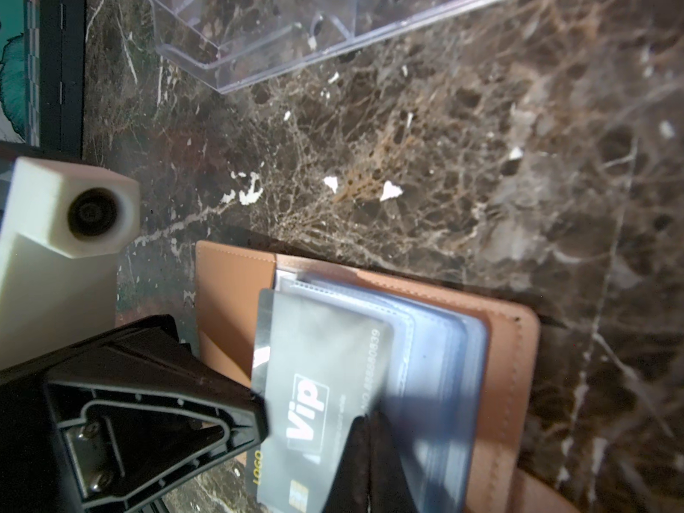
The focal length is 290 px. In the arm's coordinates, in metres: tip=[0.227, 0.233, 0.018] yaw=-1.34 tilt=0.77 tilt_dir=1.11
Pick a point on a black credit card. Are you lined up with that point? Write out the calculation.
Black credit card: at (320, 378)
Spot straight below the gripper: (385, 415)
Offset right in the image ≈ -0.016 m
Offset up in the image ≈ 0.014 m
Image right, in the arm's axes = (cos(yaw), sin(yaw)) = (cos(-1.34), sin(-1.34)) = (0.229, -0.973)
Image up, in the arm's axes = (-sin(yaw), cos(yaw)) = (0.973, 0.229)
Move = offset right × image right + offset up × image up = -0.016 × (0.229, -0.973) + 0.014 × (0.973, 0.229) = (0.010, 0.019) m
Goal = tip + move = (0.227, 0.233) + (0.010, 0.019) = (0.237, 0.252) m
Length of the move = √(0.010² + 0.019²) = 0.021 m
Lined up (within 0.02 m)? 0.021 ≥ 0.02, so no
